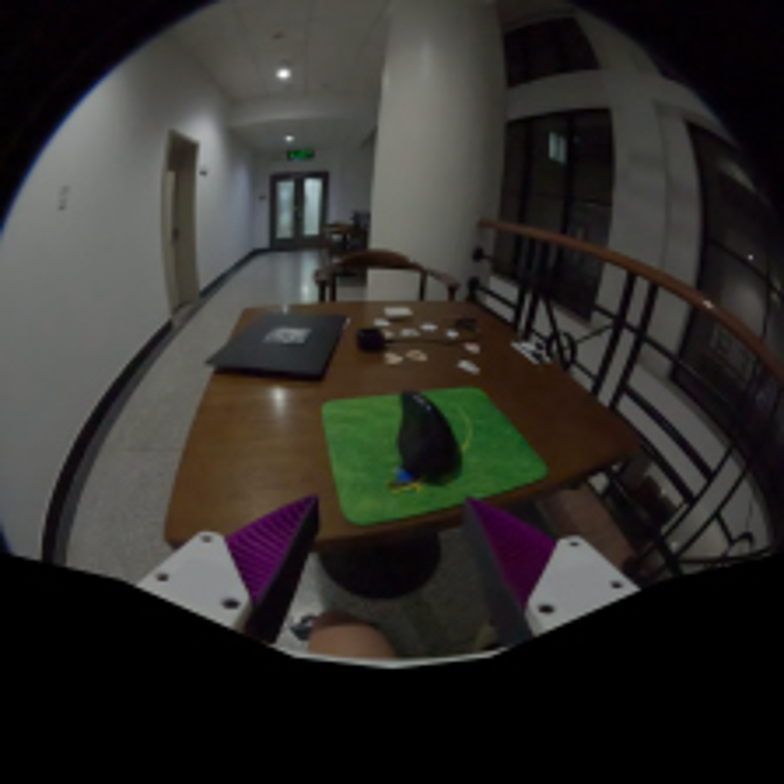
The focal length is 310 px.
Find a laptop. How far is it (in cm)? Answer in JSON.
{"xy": [274, 344], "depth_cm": 55.9}
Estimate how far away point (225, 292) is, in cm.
345.4
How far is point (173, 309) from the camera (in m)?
2.80
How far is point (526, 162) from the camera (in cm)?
399.7
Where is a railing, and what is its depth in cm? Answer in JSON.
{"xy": [635, 358], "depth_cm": 75.2}
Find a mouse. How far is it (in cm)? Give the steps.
Position in the image: (428, 446)
Opposite edges: (430, 400), (430, 477)
Span in the image = 477 - 400 = 77 px
Actual span ≈ 8.3 cm
Depth = focal length * actual span / span in the image = 310 * 8.3 / 77 = 33.4 cm
